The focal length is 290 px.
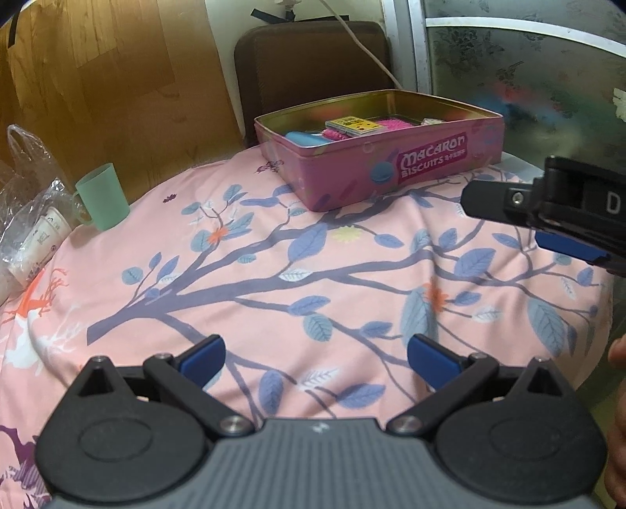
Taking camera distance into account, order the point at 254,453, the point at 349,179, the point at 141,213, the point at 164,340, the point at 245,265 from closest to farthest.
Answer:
1. the point at 254,453
2. the point at 164,340
3. the point at 245,265
4. the point at 349,179
5. the point at 141,213

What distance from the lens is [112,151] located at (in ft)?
1.367

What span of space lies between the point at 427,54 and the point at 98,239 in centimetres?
76.7

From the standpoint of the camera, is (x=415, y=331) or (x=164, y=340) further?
(x=164, y=340)

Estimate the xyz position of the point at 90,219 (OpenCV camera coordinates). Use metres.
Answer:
(-0.427, -0.088, 0.409)

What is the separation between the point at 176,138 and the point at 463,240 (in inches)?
20.55

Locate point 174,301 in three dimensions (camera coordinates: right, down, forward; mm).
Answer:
(-125, 29, 225)

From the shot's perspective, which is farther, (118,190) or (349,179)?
(118,190)

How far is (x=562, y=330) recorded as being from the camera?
6.09 inches

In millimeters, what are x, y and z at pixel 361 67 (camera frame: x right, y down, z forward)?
(89, -446, 536)

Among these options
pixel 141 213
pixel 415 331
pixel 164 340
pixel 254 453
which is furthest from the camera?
pixel 141 213

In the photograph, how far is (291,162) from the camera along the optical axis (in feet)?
0.974

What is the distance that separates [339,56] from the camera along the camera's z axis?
0.499 m

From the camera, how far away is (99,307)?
0.233m

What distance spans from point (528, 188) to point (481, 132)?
28.4cm

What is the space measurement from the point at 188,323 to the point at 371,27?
0.689 meters

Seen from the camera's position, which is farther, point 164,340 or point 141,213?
point 141,213

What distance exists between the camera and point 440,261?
21.6 centimetres

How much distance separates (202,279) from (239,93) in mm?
430

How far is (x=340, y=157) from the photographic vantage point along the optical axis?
262 mm

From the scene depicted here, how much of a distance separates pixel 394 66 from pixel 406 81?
0.049 m

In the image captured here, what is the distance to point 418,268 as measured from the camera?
206 mm

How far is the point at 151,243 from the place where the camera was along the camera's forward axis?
12.29 inches
